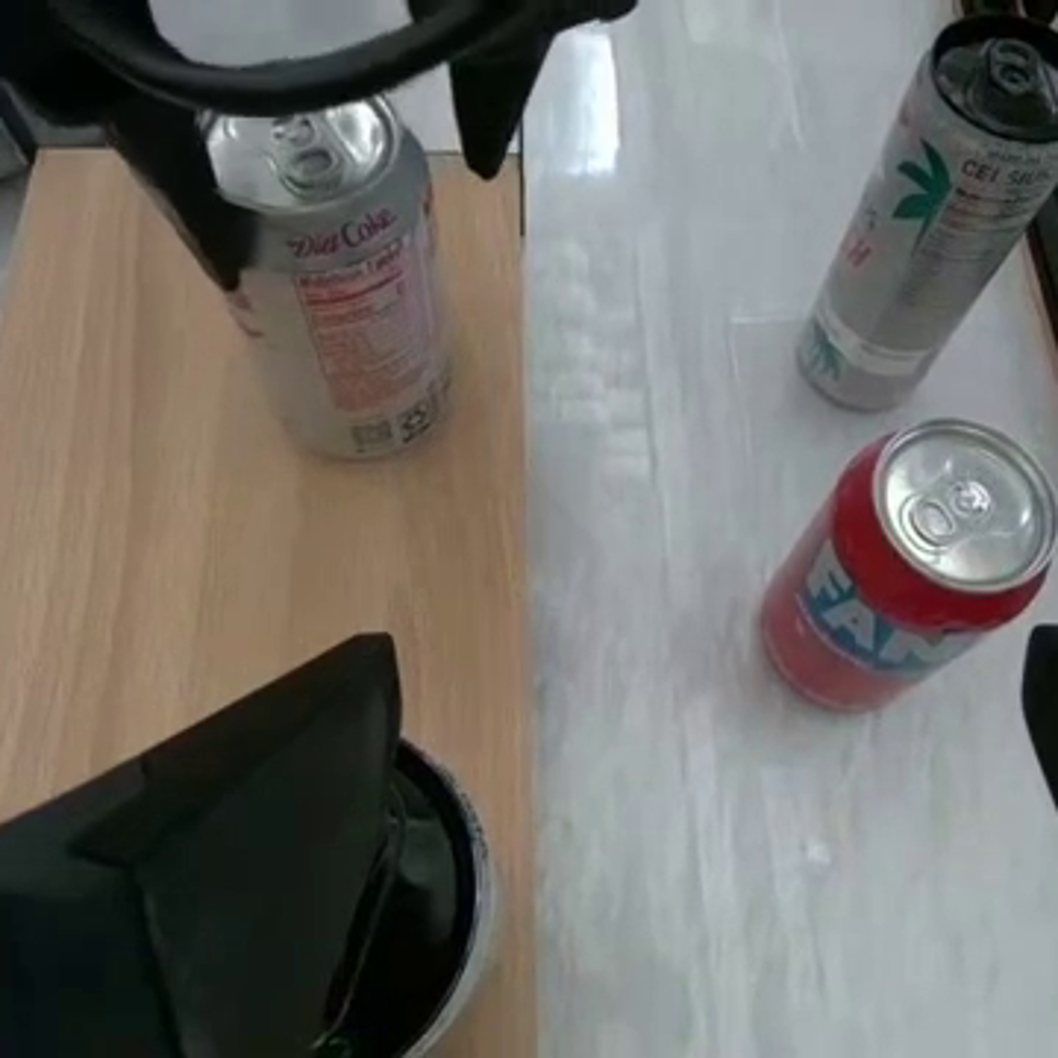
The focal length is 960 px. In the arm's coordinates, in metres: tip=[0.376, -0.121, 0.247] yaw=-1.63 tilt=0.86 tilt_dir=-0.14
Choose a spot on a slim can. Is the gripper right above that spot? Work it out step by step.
Slim can: at (997, 104)
Spot straight below the gripper: (589, 927)
Offset right in the picture ~ 0.110 m
Offset up in the picture ~ 0.217 m
Picture right, in the arm's axes = (cos(yaw), sin(yaw)) = (cos(-1.63), sin(-1.63)) = (-0.059, -0.998)
Picture up, in the arm's axes = (-sin(yaw), cos(yaw)) = (0.998, -0.059)
Move = offset right * picture right + offset up * picture up = 0.110 * (-0.059, -0.998) + 0.217 * (0.998, -0.059) = (0.210, -0.123) m
New position = tip + move = (0.376, -0.121) + (0.210, -0.123) = (0.586, -0.244) m
Distance to move = sqrt(0.210**2 + (-0.123)**2) = 0.243 m
Lined up (within 0.02 m)? 0.243 >= 0.02, so no
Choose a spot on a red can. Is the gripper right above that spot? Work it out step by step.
Red can: at (912, 571)
Spot straight below the gripper: (589, 927)
Offset right in the picture ~ 0.079 m
Offset up in the picture ~ 0.079 m
Picture right, in the arm's axes = (cos(yaw), sin(yaw)) = (cos(-1.63), sin(-1.63)) = (-0.059, -0.998)
Picture up, in the arm's axes = (-sin(yaw), cos(yaw)) = (0.998, -0.059)
Move = offset right * picture right + offset up * picture up = 0.079 * (-0.059, -0.998) + 0.079 * (0.998, -0.059) = (0.074, -0.084) m
New position = tip + move = (0.376, -0.121) + (0.074, -0.084) = (0.450, -0.205) m
Distance to move = sqrt(0.074**2 + (-0.084)**2) = 0.112 m
Lined up (within 0.02 m)? 0.112 >= 0.02, so no
